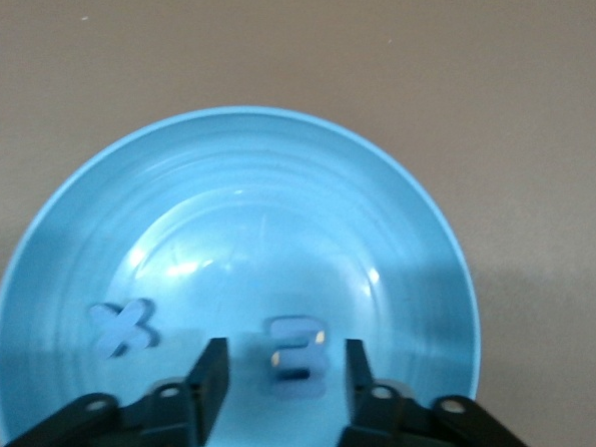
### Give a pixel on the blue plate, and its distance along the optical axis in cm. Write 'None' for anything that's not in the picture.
<237, 182>, 18.4 cm

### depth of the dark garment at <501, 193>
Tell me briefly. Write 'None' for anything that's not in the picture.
None

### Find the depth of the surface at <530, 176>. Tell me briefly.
Maybe 20.4 cm.

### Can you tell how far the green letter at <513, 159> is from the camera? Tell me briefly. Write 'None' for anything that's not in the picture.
None

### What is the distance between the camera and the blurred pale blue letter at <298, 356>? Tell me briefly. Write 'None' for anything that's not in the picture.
It's 17.7 cm away.

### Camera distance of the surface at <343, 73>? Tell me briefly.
Close to 20.3 cm.

